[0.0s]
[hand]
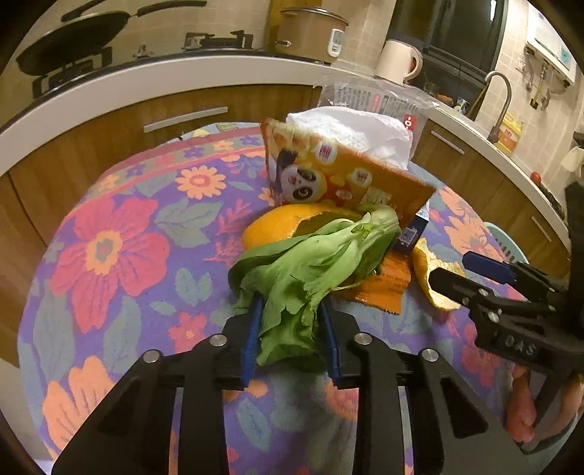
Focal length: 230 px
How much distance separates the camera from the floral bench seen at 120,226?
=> 0.156 m
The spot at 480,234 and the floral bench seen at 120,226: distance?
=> 0.443 m
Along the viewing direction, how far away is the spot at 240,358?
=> 0.070 m
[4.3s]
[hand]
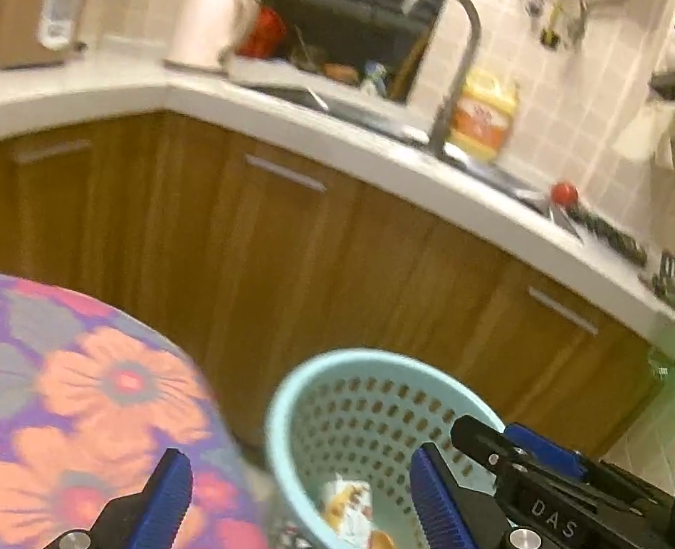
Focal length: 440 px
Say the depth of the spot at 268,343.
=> 0.861 m
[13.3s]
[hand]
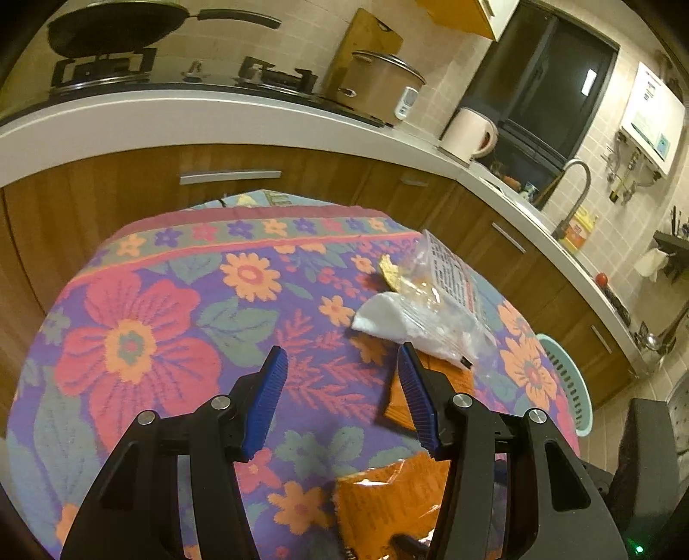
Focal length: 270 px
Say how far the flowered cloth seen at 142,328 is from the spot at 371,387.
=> 0.169 m
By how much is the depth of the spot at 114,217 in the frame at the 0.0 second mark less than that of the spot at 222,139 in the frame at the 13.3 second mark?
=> 0.080 m
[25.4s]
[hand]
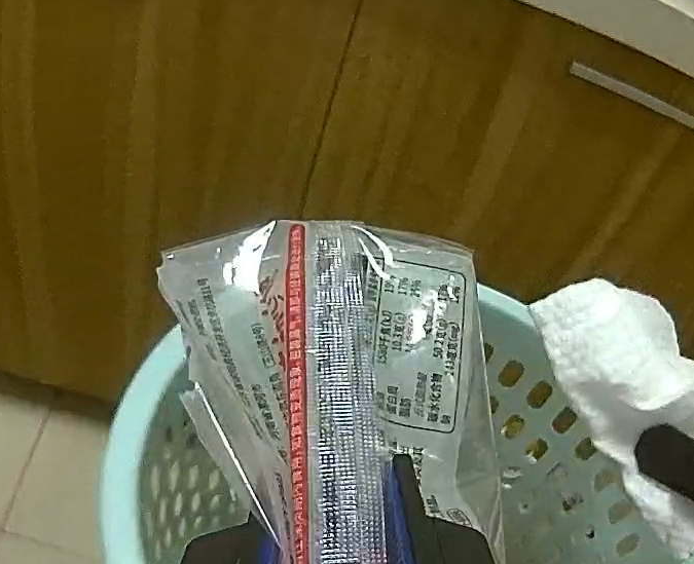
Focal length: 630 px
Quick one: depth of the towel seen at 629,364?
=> 0.198 m
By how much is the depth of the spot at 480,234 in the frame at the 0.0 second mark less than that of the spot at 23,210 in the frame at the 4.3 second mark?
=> 0.276 m
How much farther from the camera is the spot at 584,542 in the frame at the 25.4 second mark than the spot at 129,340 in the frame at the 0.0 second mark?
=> 0.216 m
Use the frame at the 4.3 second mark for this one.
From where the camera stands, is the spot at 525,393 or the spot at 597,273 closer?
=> The spot at 597,273
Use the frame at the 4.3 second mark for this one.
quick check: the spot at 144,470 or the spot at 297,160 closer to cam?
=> The spot at 144,470
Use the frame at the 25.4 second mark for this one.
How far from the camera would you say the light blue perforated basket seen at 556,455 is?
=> 0.345 m
